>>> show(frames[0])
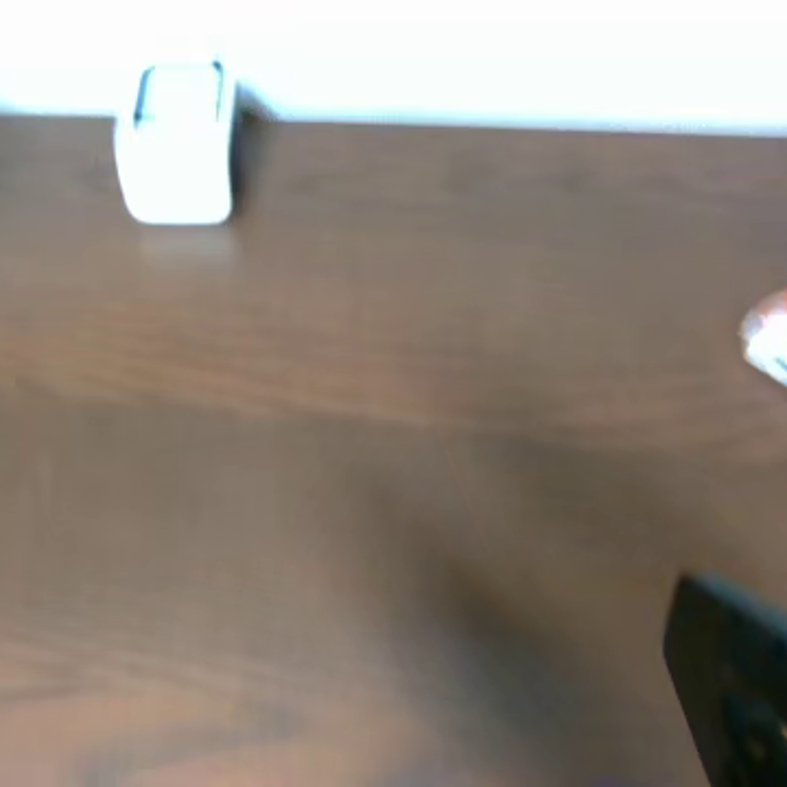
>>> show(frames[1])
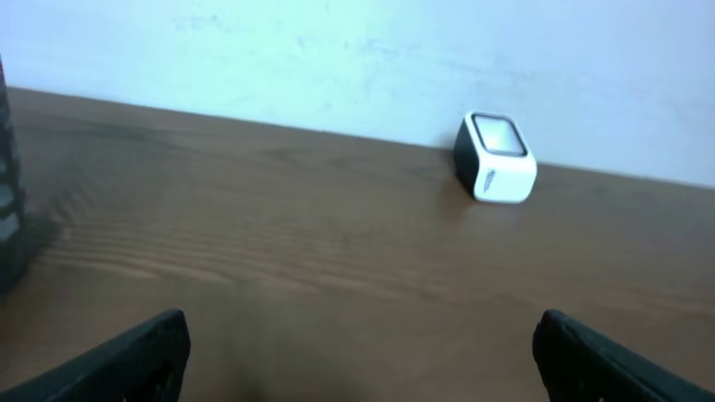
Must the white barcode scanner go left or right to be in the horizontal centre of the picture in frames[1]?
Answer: left
